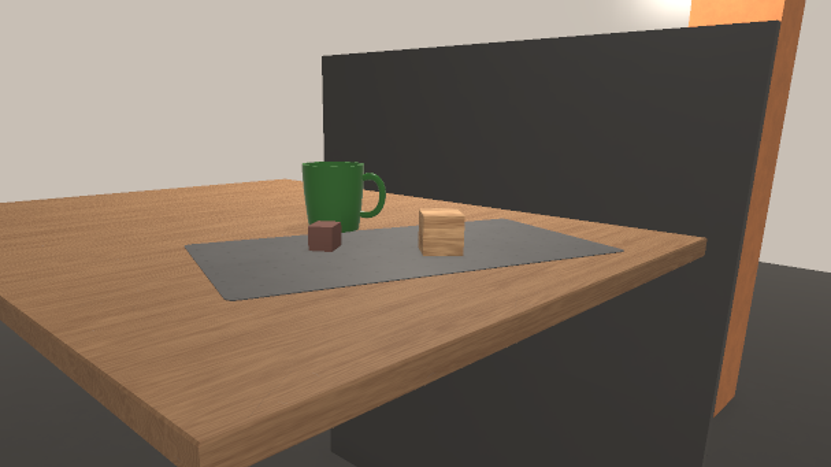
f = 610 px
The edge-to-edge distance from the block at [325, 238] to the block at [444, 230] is 10.4 cm.
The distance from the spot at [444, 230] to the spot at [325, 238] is 15.3 cm.
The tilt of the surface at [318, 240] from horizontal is 90°.
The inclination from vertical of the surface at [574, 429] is 0°.
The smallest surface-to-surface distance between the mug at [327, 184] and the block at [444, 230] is 12.2 cm.
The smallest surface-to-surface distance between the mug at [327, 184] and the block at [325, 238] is 7.3 cm.
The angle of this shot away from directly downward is 79°.
